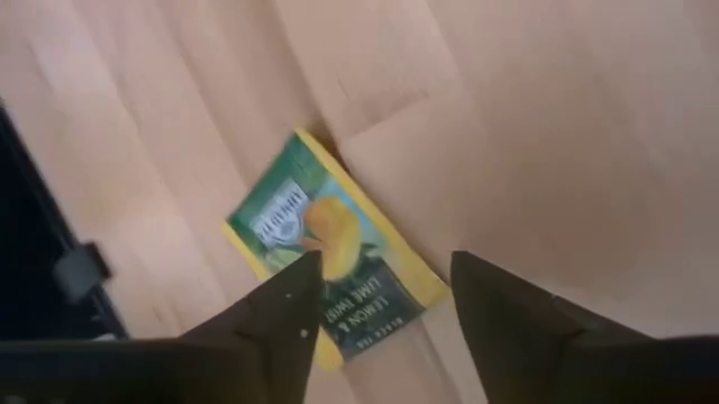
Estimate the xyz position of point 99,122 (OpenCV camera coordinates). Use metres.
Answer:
(-0.129, -0.041, 0.182)

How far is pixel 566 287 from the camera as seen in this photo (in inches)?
4.08

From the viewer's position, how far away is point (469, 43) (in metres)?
0.098

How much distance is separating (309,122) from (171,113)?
71mm

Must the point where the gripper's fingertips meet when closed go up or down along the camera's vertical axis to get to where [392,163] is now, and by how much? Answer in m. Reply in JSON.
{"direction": "up", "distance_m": 0.032}

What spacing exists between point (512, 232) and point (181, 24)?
5.60 inches

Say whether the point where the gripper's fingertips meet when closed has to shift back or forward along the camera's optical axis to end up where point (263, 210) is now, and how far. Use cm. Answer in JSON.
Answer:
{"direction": "forward", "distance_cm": 3.4}

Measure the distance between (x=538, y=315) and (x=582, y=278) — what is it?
45 millimetres

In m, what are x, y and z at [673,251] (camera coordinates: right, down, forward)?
(0.079, 0.012, 0.090)

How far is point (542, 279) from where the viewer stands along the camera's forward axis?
10.6 cm

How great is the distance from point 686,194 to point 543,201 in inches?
1.21

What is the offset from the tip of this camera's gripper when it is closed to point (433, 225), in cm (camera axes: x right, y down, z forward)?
(1.4, -1.2, 0.7)

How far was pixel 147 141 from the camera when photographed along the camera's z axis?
169mm

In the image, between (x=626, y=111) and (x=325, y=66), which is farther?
(x=325, y=66)

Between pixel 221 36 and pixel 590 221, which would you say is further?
pixel 221 36

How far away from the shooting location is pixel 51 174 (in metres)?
0.218

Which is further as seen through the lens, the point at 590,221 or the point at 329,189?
the point at 329,189

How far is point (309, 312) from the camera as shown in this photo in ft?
0.285

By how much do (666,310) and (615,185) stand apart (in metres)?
0.036

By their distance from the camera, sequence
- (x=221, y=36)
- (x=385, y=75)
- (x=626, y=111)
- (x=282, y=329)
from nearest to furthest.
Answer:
(x=282, y=329) → (x=626, y=111) → (x=385, y=75) → (x=221, y=36)

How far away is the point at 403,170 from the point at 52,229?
0.790 ft

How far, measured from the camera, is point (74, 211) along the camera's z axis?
217 mm

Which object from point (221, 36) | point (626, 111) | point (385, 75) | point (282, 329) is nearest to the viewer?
point (282, 329)

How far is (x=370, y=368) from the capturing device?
0.474 feet

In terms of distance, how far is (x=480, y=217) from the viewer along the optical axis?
109 millimetres

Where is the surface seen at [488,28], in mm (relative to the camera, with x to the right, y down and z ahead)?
(35, -46, 95)

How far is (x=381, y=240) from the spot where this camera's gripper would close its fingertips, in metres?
0.016
